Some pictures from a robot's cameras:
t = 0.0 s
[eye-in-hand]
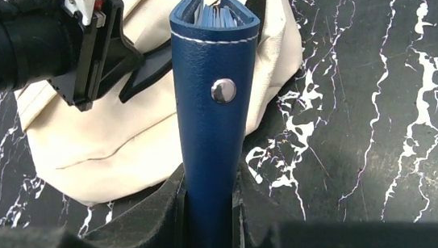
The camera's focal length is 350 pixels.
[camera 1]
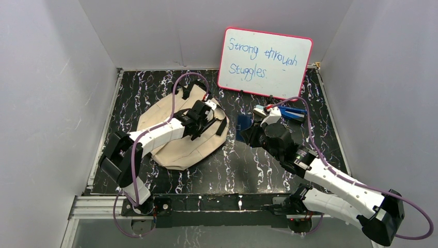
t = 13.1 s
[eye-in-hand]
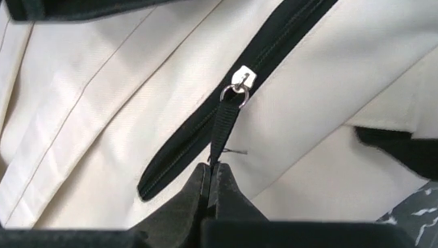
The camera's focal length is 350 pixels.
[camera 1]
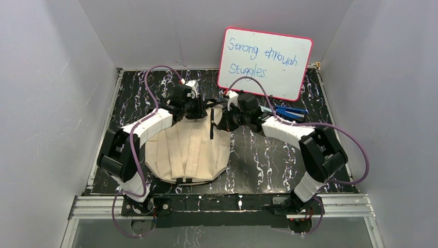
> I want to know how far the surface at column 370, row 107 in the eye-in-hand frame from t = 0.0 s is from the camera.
approximately 30.0 cm
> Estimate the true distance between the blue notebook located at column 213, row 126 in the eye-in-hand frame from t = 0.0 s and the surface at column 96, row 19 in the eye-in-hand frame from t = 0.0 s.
approximately 18.1 cm
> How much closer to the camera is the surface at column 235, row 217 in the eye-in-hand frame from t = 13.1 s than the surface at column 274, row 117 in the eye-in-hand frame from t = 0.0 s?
25.7 cm
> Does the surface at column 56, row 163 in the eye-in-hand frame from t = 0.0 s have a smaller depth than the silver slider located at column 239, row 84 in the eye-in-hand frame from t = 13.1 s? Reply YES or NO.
NO
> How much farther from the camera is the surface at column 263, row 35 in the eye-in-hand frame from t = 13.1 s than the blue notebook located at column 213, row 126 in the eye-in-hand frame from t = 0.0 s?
5.6 cm
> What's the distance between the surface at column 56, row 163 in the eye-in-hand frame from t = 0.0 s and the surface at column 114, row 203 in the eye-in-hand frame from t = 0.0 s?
approximately 8.2 cm
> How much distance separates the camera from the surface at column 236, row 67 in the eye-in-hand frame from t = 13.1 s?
approximately 15.6 cm
